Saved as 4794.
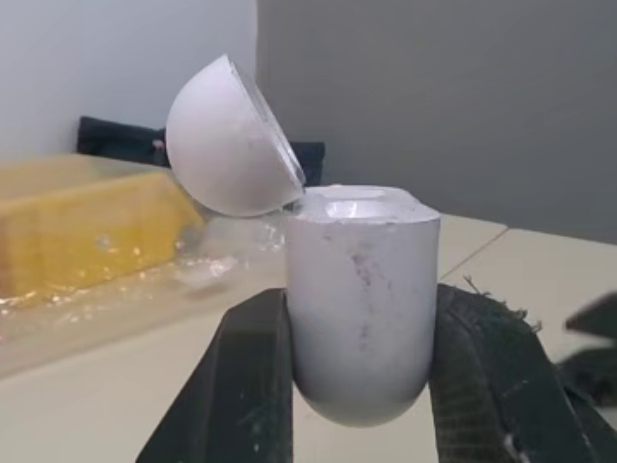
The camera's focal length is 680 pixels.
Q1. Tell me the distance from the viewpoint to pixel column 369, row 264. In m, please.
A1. 0.081 metres

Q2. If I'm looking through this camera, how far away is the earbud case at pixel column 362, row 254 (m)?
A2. 0.081 metres

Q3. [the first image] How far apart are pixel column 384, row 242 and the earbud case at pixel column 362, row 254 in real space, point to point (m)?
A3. 0.003 metres

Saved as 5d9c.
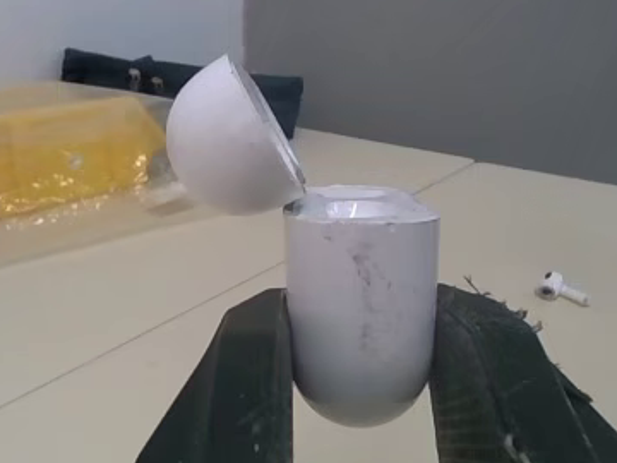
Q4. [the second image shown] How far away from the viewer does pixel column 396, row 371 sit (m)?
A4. 0.085 metres

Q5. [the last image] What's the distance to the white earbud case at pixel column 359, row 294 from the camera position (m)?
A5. 0.082 metres

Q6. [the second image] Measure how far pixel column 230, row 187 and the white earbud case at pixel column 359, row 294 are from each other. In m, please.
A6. 0.022 metres

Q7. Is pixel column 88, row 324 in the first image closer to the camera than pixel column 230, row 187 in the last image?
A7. No

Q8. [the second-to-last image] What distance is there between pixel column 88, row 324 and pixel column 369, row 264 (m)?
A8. 0.400 metres

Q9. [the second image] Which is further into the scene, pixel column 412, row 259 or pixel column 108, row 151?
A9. Pixel column 108, row 151

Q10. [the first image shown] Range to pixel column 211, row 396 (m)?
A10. 0.070 metres

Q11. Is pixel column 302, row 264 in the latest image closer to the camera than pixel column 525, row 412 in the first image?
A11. No

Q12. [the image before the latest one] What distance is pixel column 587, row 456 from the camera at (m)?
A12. 0.061 metres

